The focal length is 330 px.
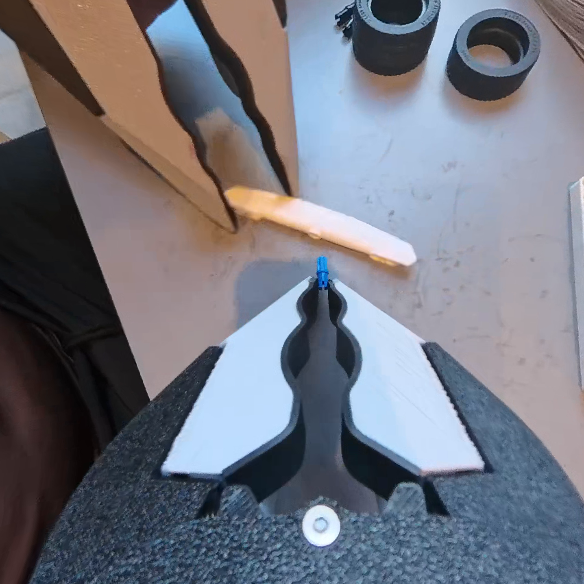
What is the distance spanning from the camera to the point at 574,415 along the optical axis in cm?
12.9

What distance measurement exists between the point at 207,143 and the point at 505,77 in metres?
0.15

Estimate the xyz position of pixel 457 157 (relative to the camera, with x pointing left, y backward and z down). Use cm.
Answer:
(-8.7, -16.8, -6.9)

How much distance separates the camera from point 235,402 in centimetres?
7.8

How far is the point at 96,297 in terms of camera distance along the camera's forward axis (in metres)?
0.29

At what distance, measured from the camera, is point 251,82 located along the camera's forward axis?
0.14 m

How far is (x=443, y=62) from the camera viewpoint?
0.602 ft

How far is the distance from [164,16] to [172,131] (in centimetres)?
13.6

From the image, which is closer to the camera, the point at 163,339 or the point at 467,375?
the point at 467,375

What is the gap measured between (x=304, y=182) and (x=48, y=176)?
26.5 cm

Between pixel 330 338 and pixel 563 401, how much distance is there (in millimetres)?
108

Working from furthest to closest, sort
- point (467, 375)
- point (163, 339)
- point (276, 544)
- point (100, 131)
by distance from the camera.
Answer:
point (100, 131) → point (163, 339) → point (467, 375) → point (276, 544)

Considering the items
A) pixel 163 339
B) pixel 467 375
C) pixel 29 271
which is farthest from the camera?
pixel 29 271

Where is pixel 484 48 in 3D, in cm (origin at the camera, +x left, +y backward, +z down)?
(-10.8, -18.2, -13.3)

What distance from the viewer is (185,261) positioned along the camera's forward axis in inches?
6.84

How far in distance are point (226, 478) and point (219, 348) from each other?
0.04 meters

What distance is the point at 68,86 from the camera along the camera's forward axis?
119 mm

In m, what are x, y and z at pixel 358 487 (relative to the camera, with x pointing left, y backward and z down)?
(-0.029, -0.134, 0.086)

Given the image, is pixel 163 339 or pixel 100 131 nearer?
pixel 163 339

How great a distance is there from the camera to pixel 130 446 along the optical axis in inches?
2.71

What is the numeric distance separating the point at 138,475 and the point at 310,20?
240 millimetres

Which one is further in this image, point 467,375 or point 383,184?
point 383,184

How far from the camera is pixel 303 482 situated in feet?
0.45
